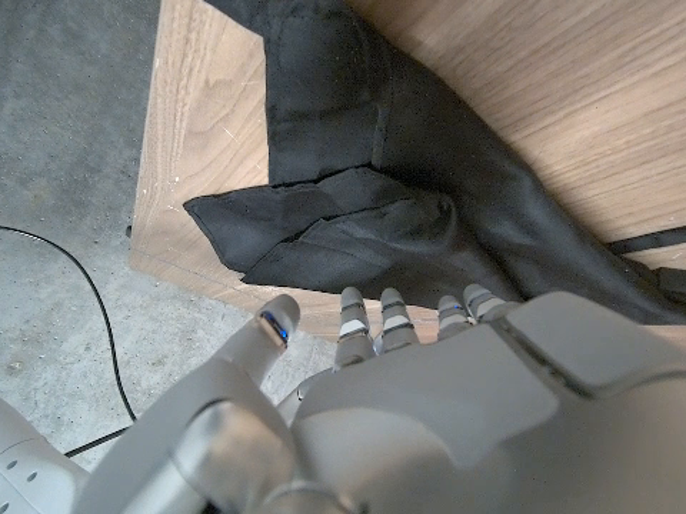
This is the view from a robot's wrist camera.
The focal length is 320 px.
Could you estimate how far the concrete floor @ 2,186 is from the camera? 74.9 cm
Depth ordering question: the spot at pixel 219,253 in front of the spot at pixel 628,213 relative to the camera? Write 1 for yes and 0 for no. 0
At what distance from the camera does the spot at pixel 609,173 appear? 19.0 cm
